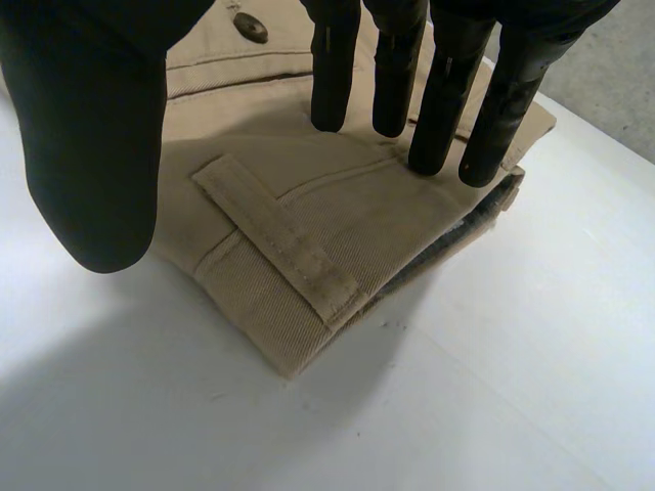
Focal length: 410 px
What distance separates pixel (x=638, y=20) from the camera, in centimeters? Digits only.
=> 47.8
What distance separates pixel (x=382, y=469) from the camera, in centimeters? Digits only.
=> 12.2
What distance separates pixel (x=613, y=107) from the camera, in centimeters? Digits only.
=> 52.4
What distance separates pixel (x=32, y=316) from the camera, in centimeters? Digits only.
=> 11.1
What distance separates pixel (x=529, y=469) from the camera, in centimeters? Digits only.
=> 14.2
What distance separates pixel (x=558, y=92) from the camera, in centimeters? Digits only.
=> 54.9
